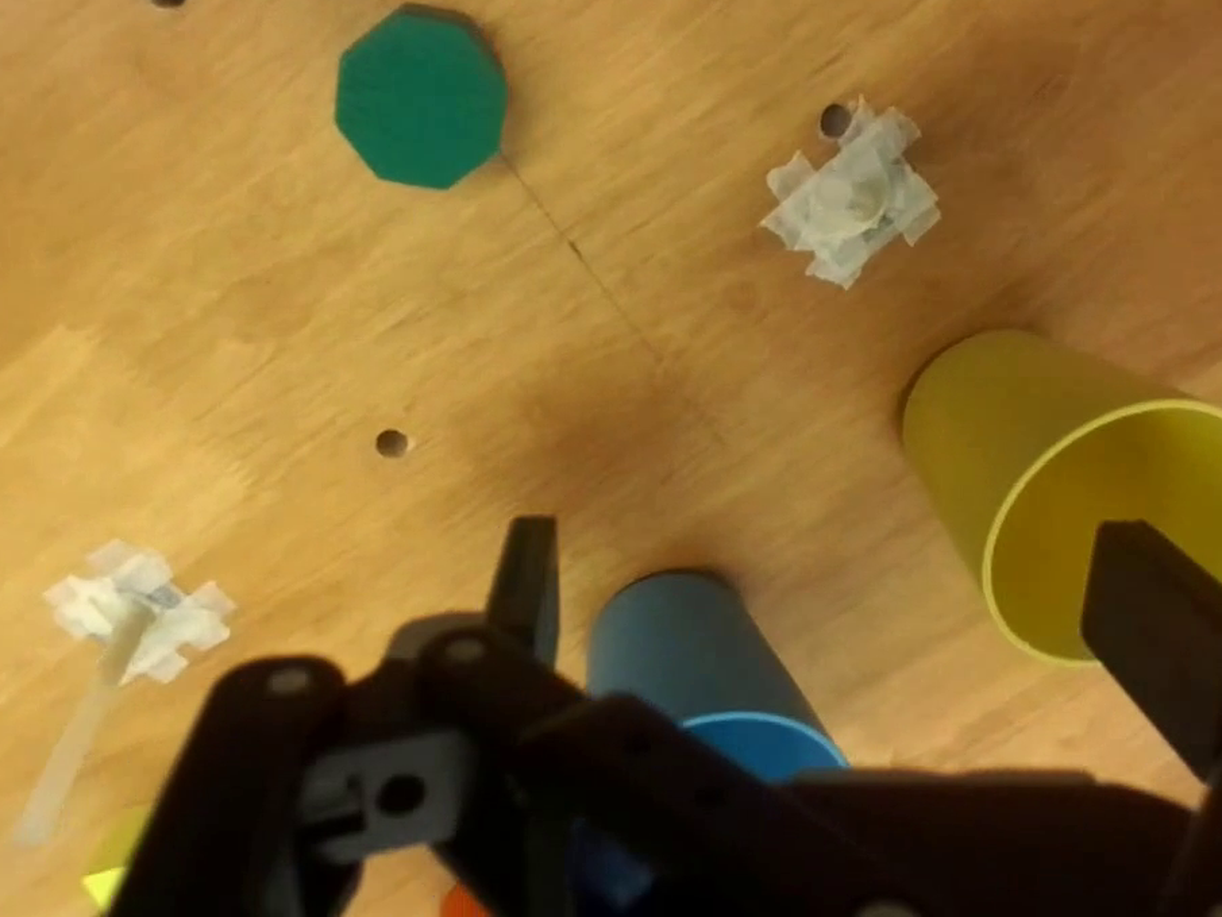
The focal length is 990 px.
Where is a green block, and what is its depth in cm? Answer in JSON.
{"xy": [421, 97], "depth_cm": 22.3}
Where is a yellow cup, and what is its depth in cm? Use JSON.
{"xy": [1057, 446], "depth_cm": 23.3}
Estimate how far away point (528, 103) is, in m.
0.264
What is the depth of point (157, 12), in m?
0.244
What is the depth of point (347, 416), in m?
0.295
